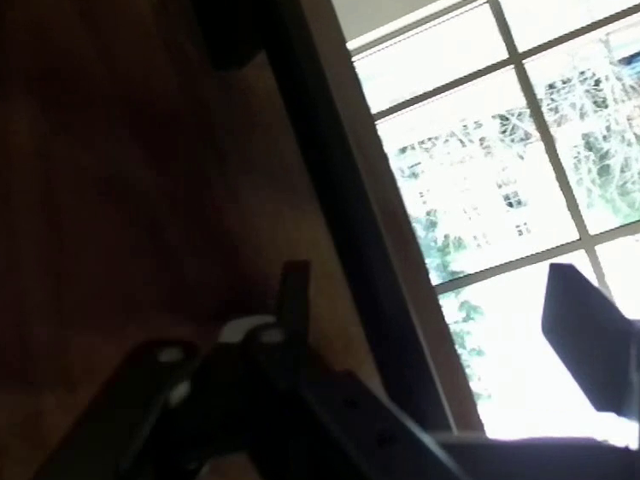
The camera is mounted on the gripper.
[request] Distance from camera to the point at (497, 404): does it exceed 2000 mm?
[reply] Yes
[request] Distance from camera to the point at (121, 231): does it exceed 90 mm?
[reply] Yes
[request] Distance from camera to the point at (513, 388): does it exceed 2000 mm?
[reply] Yes
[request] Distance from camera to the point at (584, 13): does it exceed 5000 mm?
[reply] No
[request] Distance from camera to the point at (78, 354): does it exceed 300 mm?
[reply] No
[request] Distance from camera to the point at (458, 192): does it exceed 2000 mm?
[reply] Yes
